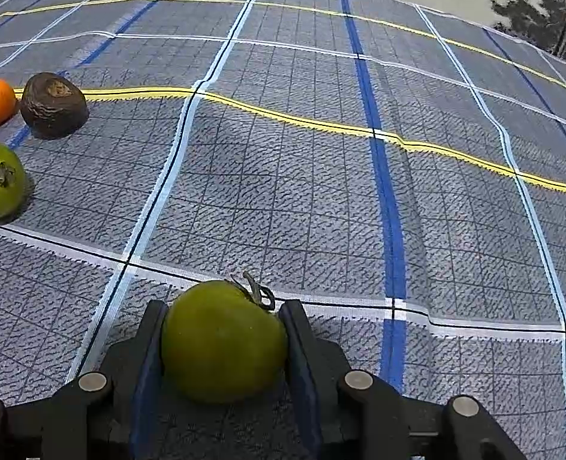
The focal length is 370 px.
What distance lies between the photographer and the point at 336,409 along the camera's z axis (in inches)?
2.90

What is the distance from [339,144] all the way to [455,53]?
9.11 inches

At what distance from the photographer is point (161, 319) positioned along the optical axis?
0.101 m

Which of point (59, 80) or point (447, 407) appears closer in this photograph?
point (447, 407)

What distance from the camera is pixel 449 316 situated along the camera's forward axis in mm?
134

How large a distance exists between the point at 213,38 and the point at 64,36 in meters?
0.149

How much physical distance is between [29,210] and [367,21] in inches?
13.66

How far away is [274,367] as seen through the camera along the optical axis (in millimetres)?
97

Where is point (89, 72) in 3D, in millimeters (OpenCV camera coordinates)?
(-135, -113, 218)

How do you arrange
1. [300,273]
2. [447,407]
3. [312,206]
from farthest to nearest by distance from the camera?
[312,206]
[300,273]
[447,407]

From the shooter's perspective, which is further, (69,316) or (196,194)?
(196,194)

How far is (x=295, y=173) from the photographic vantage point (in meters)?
0.173

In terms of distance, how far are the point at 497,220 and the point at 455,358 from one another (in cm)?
8.5

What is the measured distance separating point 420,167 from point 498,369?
110 millimetres

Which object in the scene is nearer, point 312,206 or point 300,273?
point 300,273

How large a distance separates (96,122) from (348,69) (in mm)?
178

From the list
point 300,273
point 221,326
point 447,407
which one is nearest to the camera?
point 447,407

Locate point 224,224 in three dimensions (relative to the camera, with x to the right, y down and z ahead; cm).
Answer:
(-2.4, -0.2, 15.1)

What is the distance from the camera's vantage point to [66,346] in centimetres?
11.0

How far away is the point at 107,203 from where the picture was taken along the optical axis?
0.497ft

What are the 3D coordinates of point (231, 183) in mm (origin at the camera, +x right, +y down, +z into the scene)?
(-24, -21, 166)

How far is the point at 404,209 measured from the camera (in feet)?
0.547

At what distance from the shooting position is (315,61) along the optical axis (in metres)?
0.251
